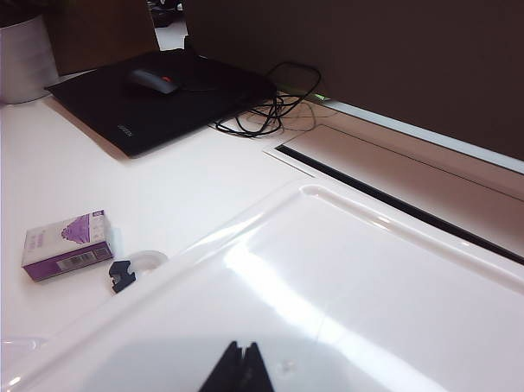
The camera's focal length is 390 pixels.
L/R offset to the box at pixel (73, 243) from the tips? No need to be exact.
19 cm left

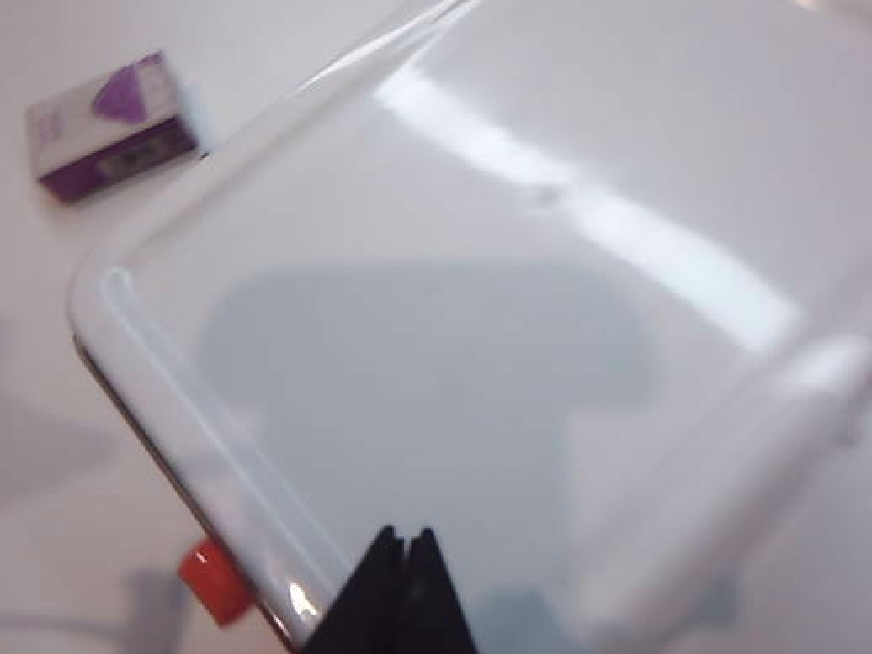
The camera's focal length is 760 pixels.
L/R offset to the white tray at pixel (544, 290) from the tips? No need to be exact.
2 cm right

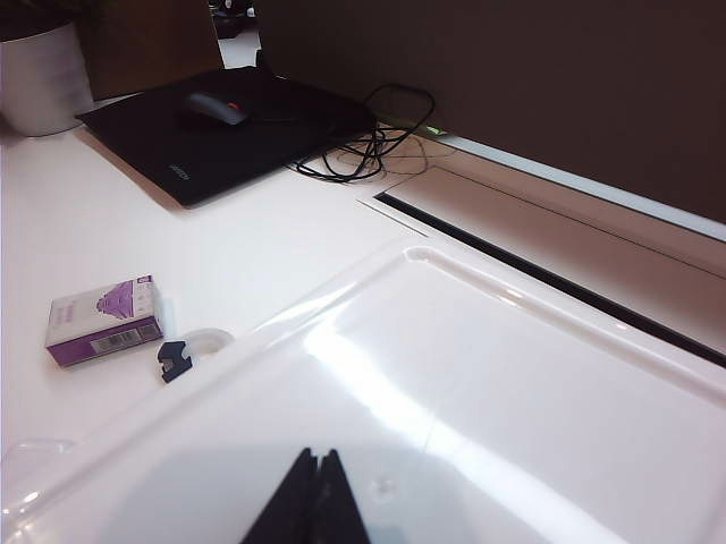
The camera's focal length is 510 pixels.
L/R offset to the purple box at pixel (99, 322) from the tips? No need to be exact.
19 cm left

